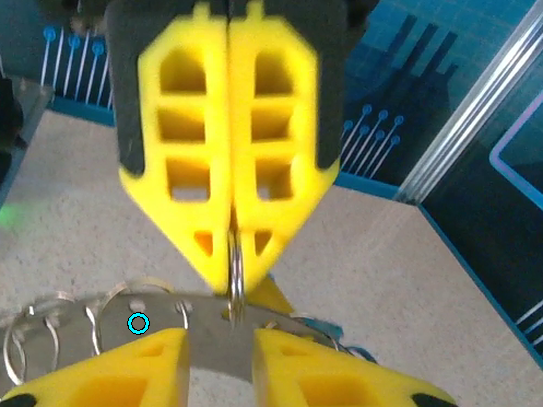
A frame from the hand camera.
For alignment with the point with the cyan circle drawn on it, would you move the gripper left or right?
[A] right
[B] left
B
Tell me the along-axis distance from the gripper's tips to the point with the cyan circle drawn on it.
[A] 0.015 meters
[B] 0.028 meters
A
